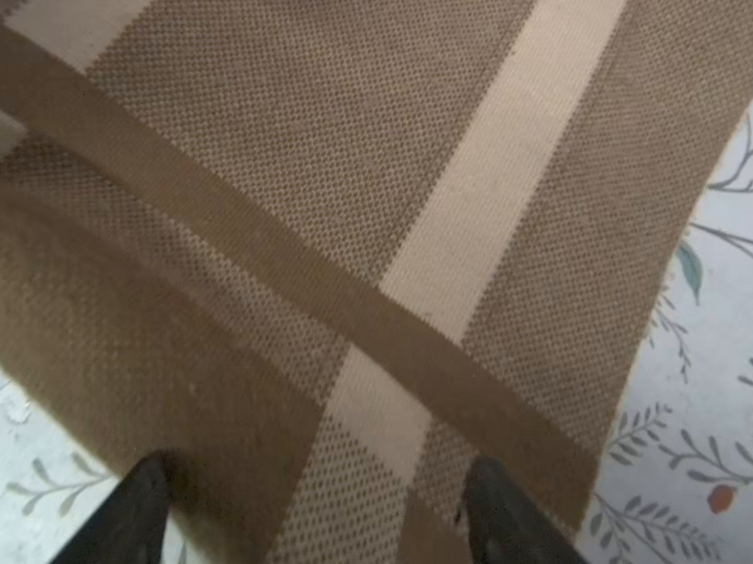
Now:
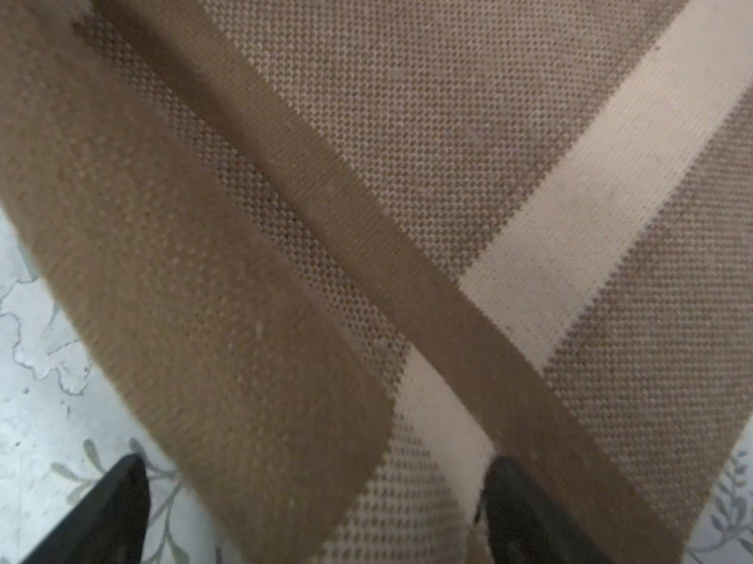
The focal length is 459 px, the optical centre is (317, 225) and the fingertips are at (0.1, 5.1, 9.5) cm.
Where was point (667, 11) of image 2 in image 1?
[517, 20]
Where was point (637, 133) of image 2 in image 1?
[507, 128]
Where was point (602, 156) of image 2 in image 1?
[482, 154]
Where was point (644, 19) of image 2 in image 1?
[498, 31]
